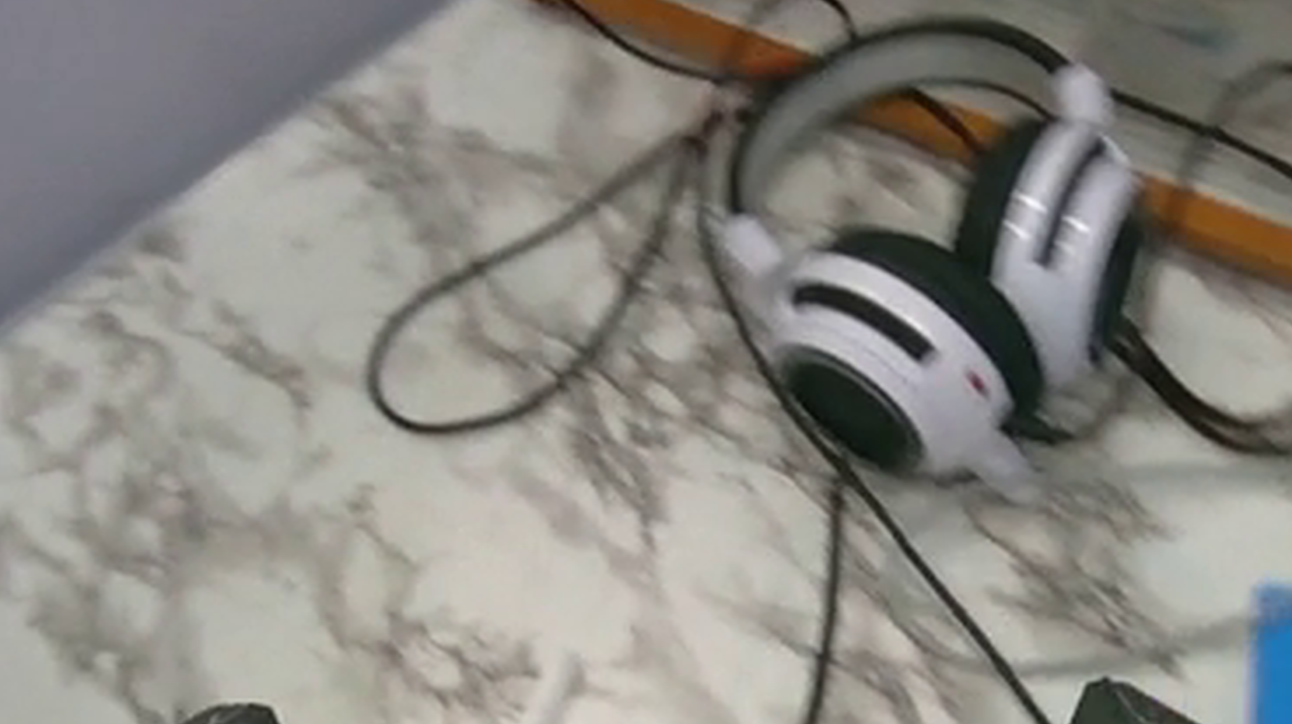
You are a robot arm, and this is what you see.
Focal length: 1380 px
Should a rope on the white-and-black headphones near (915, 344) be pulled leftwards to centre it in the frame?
yes

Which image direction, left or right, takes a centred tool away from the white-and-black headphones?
left

